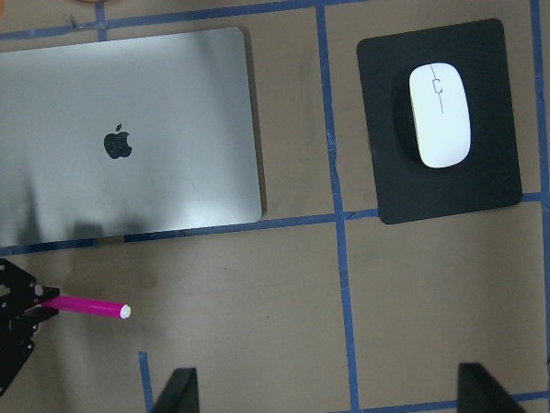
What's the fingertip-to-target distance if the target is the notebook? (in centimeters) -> Looks like 40.3 cm.
